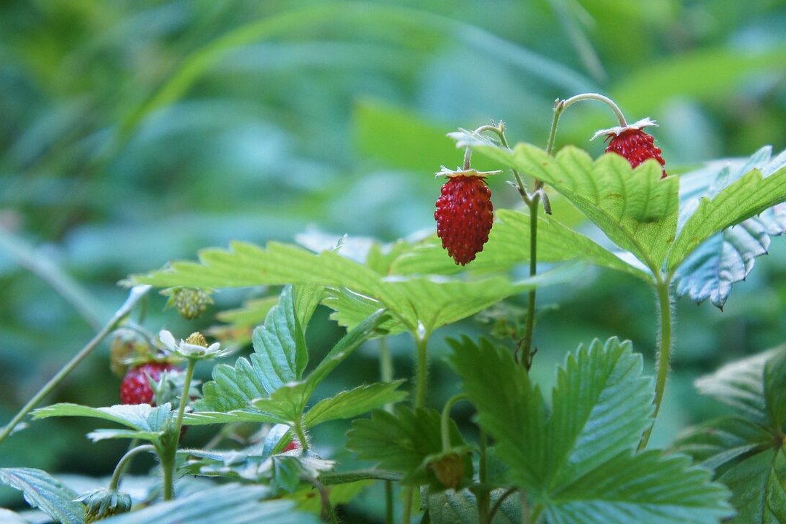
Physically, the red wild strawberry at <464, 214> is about 1.7 cm in length.
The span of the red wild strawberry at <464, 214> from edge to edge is 1.0 cm.
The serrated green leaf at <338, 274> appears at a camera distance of 15.8 cm.
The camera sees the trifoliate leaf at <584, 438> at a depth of 16.0 cm.
